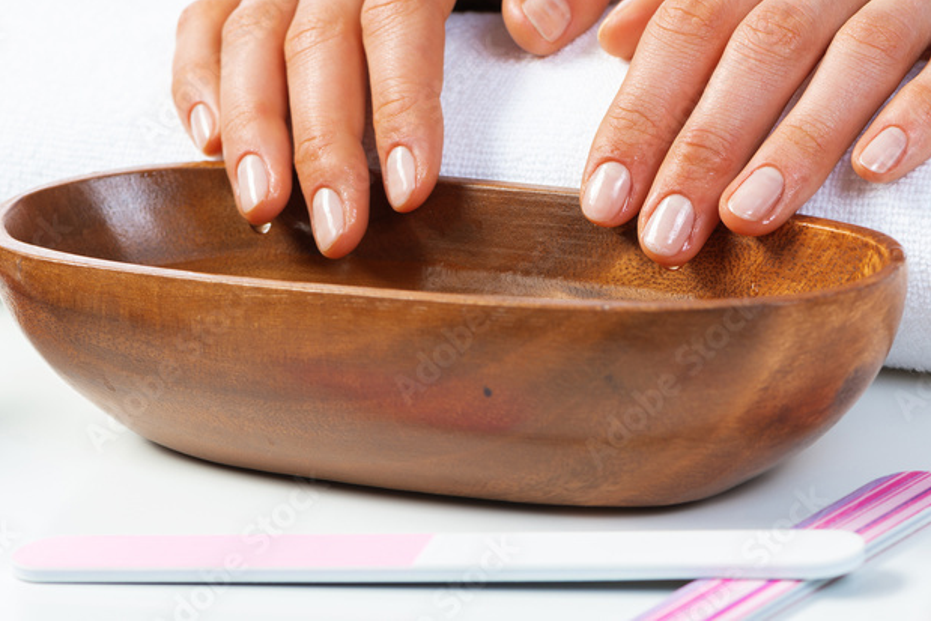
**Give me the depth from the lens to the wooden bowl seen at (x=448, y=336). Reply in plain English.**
The wooden bowl seen at (x=448, y=336) is at a depth of 16.9 inches.

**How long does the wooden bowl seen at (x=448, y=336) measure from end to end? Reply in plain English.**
Measured along its longest side, the wooden bowl seen at (x=448, y=336) is about 7.5 inches.

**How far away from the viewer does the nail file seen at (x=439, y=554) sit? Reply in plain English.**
The distance between the camera and the nail file seen at (x=439, y=554) comes out to 17.0 inches.

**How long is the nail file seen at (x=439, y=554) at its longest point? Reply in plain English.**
The true length of the nail file seen at (x=439, y=554), not its pixel size, is 7.0 inches.

